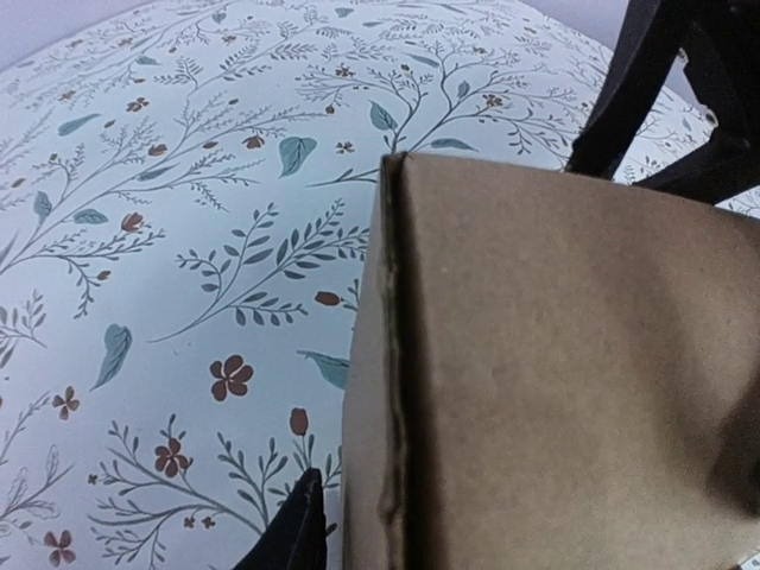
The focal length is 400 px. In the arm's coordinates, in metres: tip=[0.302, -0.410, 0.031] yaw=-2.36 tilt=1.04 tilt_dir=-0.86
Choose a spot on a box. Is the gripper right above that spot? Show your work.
Box: at (552, 404)
Where the gripper would land: (378, 488)
Gap right in the picture ≈ 0.015 m
Gap up in the picture ≈ 0.005 m
Picture right, in the arm's axes = (cos(yaw), sin(yaw)) = (cos(-2.36), sin(-2.36)) = (-0.710, -0.704)
Picture up, in the arm's axes = (-sin(yaw), cos(yaw)) = (0.704, -0.710)
Move = gap right × picture right + gap up × picture up = 0.015 × (-0.710, -0.704) + 0.005 × (0.704, -0.710) = (-0.007, -0.014) m
Target = tip + move = (0.302, -0.410) + (-0.007, -0.014) = (0.295, -0.424) m
Length of the move = √((-0.007)² + (-0.014)²) = 0.016 m
Lined up (within 0.02 m)? 0.016 < 0.02, so yes
